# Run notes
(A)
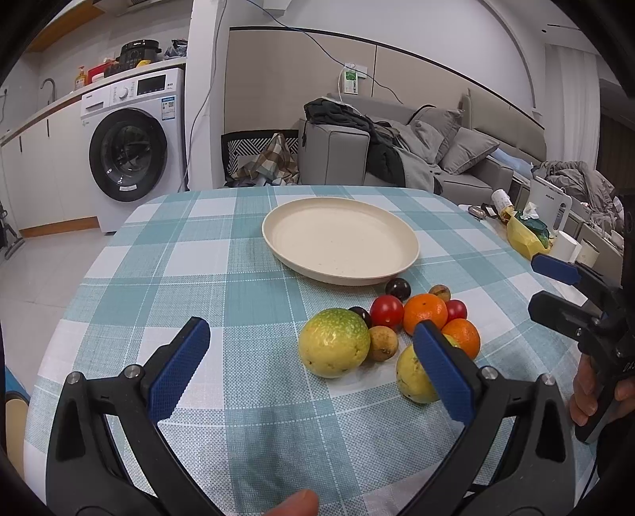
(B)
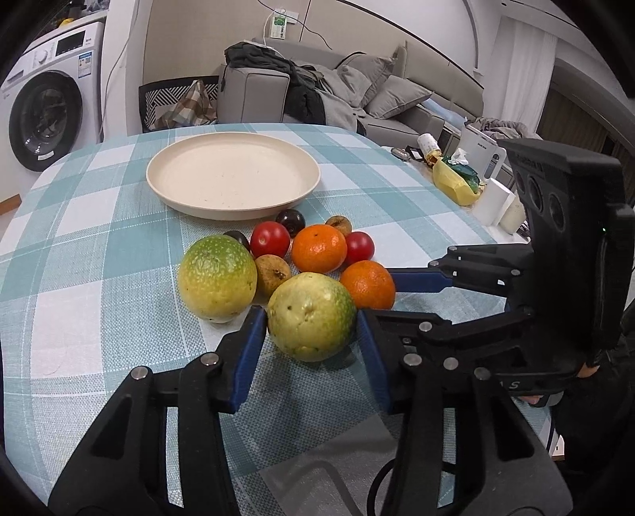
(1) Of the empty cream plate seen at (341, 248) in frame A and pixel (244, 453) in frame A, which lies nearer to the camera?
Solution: Depth-wise, of the empty cream plate seen at (341, 248) in frame A and pixel (244, 453) in frame A, the nearer is pixel (244, 453) in frame A.
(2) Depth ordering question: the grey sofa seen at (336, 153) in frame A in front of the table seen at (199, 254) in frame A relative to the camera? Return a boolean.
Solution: false
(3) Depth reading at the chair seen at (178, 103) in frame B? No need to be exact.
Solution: From where the picture was taken, the chair seen at (178, 103) in frame B is about 1087 mm away.
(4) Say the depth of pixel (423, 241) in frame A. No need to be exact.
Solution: In camera coordinates, pixel (423, 241) in frame A has a depth of 343 mm.
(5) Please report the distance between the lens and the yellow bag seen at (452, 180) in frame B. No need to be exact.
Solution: The estimated depth of the yellow bag seen at (452, 180) in frame B from the camera is 571 mm.
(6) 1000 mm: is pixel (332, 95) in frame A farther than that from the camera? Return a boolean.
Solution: true
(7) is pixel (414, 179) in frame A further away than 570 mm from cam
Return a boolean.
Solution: true
